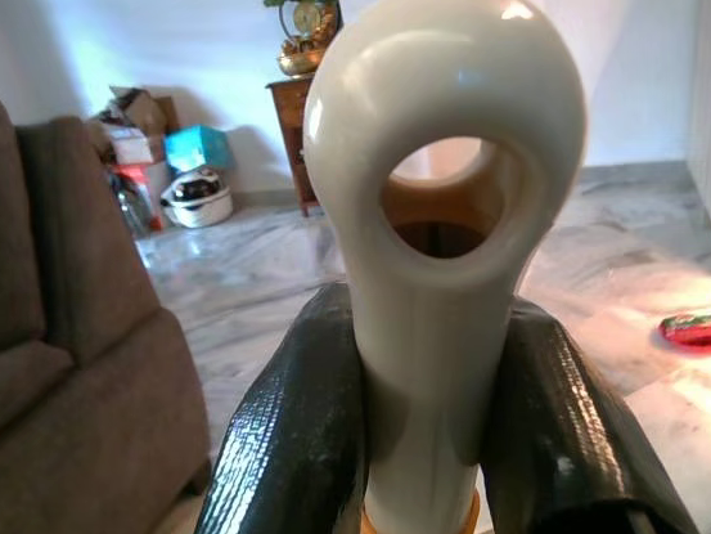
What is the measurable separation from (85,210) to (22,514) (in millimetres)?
449

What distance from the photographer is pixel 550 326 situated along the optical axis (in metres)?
0.08

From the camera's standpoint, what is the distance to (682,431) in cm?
98.1

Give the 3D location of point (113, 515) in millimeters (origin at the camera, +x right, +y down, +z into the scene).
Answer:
(-393, 404, 866)

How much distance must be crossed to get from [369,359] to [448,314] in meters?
0.01

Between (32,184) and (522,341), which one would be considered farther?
(32,184)

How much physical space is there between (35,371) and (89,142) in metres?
0.36

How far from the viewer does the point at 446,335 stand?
0.205ft

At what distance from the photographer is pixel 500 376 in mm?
73

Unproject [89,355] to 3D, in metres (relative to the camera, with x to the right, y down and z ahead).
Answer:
(-0.415, 0.138, 0.832)

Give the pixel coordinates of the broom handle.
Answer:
(441, 228)

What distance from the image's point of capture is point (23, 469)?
2.502 ft

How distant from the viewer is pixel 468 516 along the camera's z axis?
3.76 inches

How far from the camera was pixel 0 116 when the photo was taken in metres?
0.78

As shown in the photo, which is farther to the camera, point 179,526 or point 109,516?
point 179,526

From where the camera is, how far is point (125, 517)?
0.89m

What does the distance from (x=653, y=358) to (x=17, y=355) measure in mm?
1256

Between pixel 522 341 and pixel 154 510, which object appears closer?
pixel 522 341
